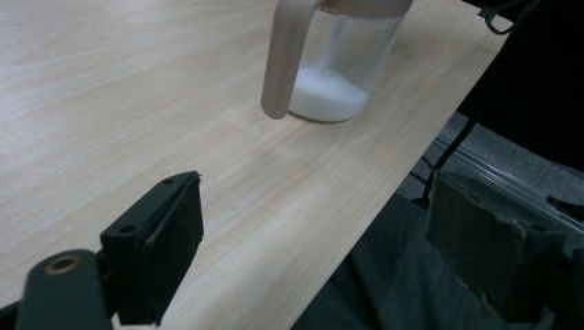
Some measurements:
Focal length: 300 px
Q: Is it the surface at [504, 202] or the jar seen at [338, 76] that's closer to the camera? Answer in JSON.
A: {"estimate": "surface at [504, 202]"}
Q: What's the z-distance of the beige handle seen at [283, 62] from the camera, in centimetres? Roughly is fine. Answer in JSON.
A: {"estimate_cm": 15}
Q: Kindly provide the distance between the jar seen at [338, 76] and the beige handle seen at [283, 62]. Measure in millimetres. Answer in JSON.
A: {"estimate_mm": 47}
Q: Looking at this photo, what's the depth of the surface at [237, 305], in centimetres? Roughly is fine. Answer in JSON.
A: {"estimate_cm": 13}
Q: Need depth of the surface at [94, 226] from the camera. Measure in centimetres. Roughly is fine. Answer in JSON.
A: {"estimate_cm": 14}
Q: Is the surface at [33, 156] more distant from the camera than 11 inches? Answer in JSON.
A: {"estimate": false}
